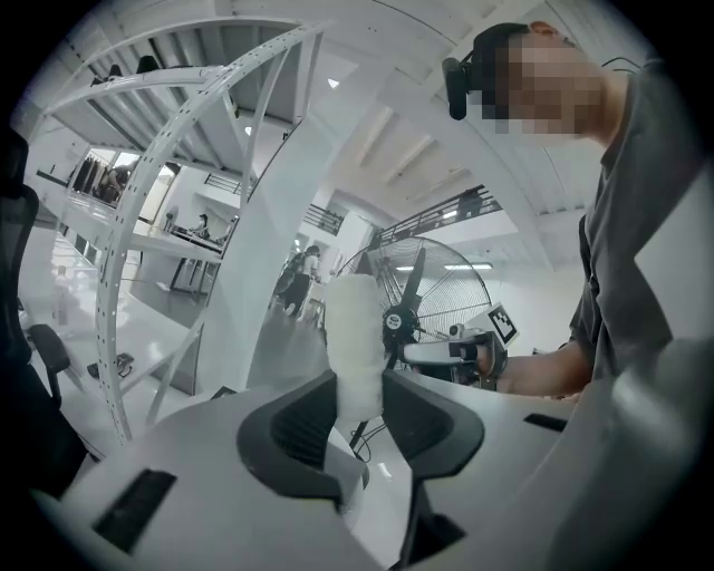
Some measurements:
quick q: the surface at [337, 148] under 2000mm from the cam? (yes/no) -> yes
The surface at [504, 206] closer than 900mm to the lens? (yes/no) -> no
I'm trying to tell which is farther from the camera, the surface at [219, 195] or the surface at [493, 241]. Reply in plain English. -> The surface at [219, 195] is farther.
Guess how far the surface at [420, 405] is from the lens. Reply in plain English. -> It's roughly 68mm from the lens.
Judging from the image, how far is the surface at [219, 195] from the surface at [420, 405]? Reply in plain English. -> They're about 7103mm apart.
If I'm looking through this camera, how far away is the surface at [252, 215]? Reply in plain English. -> About 585mm.
